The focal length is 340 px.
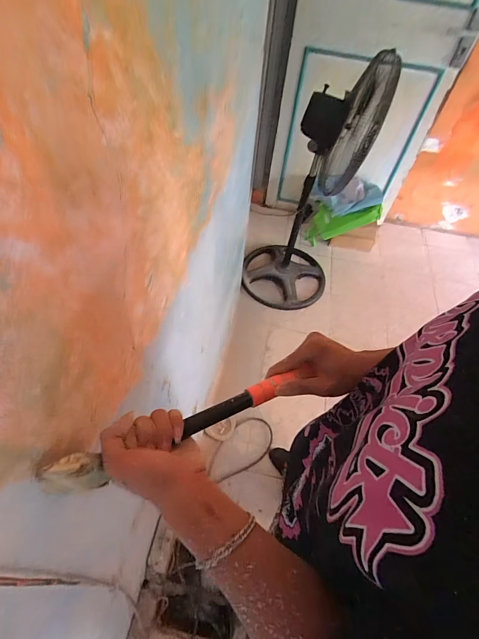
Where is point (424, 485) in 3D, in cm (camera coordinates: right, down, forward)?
(9.3, 8.3, 16.8)

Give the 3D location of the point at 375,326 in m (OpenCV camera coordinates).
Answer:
(0.761, 0.036, 1.881)

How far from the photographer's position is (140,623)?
720mm

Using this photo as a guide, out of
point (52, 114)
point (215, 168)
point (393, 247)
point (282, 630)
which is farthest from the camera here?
point (393, 247)

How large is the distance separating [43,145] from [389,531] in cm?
27.9

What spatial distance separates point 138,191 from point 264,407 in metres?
1.279

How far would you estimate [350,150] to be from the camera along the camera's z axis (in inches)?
53.41

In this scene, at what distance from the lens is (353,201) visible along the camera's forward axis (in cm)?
196.1

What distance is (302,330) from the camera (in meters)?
1.753

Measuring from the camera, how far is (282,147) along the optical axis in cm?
210.7

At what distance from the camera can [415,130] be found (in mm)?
1796

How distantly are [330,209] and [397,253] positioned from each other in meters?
0.649

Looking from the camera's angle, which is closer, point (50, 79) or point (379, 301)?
point (50, 79)

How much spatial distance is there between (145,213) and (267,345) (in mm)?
1360

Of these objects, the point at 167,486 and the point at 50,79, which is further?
the point at 167,486

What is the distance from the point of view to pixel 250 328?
1.680 meters

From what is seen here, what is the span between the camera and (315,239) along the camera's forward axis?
217.8 centimetres

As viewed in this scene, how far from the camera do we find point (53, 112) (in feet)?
0.624

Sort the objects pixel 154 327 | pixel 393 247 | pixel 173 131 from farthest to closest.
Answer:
pixel 393 247
pixel 154 327
pixel 173 131

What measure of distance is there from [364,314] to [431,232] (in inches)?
37.54

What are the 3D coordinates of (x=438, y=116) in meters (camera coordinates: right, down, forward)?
(1.052, -1.070, 1.774)

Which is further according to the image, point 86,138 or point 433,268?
point 433,268

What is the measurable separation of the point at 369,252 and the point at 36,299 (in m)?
2.262
